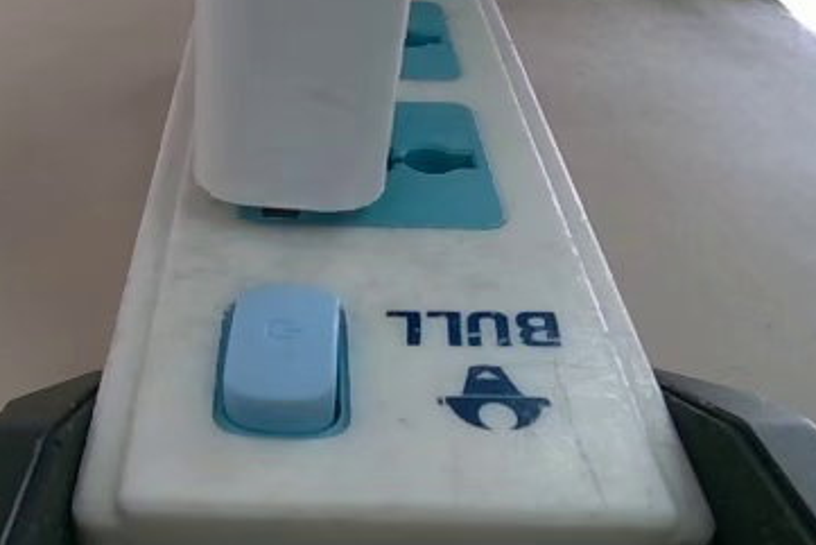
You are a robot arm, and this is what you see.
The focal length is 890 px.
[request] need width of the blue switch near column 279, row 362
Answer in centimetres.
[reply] 1.2 cm
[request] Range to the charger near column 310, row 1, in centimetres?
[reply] 8.9 cm
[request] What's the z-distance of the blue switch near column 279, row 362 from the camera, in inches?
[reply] 3.4 in
